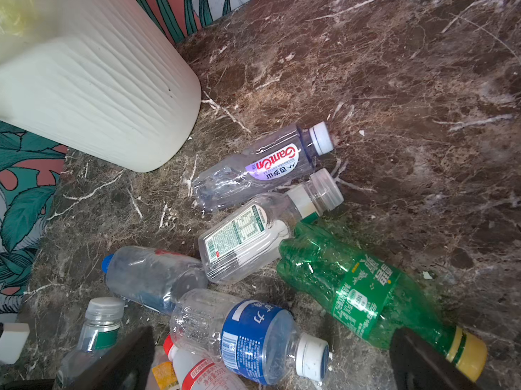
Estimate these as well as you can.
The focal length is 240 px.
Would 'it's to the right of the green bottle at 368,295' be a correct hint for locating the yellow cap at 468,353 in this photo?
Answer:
yes
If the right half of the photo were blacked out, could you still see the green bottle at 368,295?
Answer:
no
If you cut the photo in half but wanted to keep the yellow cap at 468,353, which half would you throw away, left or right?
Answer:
left
